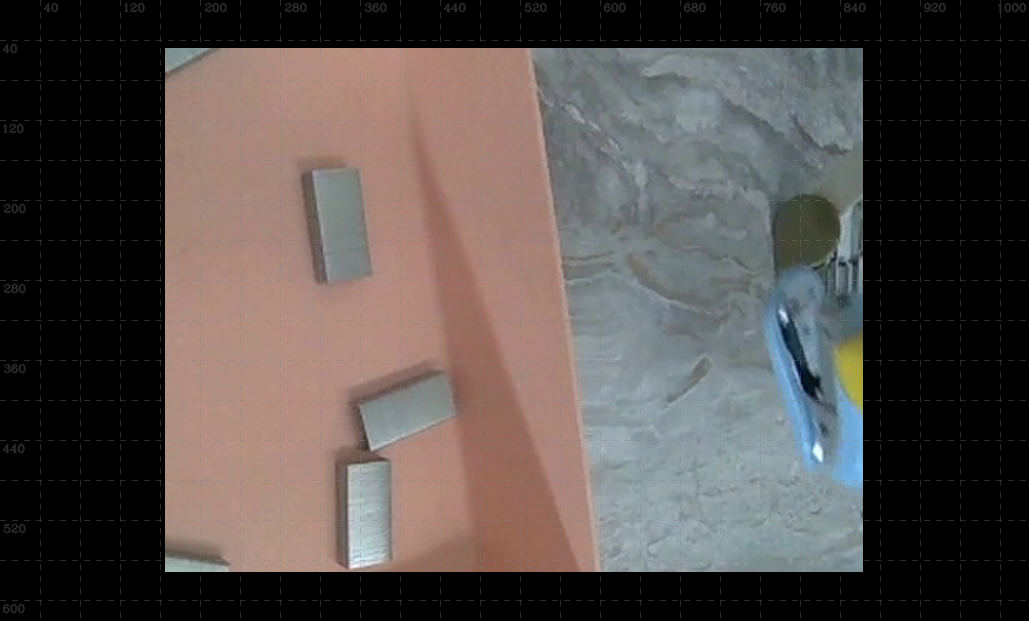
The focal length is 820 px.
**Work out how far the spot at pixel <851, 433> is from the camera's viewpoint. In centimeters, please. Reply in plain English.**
21.8 cm or so.

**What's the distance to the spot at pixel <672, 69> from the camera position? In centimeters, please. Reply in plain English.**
Roughly 27.6 cm.

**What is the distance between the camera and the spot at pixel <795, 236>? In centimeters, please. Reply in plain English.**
It's roughly 30.0 cm from the lens.

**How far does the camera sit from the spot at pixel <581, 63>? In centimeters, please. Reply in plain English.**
About 25.2 cm.

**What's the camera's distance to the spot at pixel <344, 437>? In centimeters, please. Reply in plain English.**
Maybe 20.2 cm.

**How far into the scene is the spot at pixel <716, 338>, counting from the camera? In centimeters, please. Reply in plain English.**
Roughly 28.9 cm from the viewpoint.

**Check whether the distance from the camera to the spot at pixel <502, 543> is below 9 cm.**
no

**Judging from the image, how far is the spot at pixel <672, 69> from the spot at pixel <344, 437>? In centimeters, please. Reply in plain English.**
They're about 16.5 cm apart.

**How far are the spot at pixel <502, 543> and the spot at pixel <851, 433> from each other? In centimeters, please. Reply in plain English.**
My estimate is 9.7 cm.

